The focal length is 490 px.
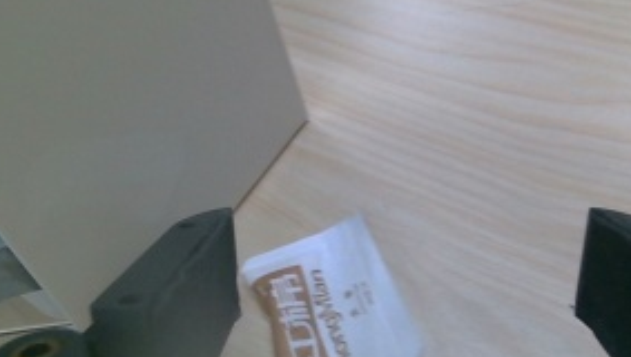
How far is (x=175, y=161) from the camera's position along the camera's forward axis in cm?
16.3

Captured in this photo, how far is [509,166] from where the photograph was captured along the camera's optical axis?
0.600ft

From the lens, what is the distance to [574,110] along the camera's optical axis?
0.192 m

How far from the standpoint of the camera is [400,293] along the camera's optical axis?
163mm

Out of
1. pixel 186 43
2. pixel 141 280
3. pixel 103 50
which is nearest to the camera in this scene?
pixel 141 280

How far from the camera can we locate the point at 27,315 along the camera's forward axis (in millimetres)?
194

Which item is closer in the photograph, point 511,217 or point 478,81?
point 511,217

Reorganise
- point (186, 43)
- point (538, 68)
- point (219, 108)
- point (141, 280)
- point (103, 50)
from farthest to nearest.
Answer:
point (538, 68) → point (219, 108) → point (186, 43) → point (103, 50) → point (141, 280)

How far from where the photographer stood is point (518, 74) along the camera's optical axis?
21.1 centimetres

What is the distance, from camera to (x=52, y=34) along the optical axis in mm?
120

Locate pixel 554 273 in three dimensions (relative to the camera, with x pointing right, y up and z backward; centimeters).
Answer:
(8.0, -3.2, -15.4)

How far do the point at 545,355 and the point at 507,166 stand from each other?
0.242 ft

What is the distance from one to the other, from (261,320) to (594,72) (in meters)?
0.172

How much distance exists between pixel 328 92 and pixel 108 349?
0.586 feet

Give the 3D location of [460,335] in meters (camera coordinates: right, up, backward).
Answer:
(0.047, -0.051, -0.150)

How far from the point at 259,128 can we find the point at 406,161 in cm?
6.0

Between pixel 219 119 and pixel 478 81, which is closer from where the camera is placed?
pixel 219 119

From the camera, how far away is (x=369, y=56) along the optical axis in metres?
0.240

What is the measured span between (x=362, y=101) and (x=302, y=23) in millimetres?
72

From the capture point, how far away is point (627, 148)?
0.574 ft

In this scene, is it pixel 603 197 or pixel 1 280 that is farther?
pixel 603 197

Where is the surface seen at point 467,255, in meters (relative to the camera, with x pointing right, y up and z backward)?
(0.054, -0.027, -0.165)

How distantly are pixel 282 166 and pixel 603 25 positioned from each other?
16.2 cm
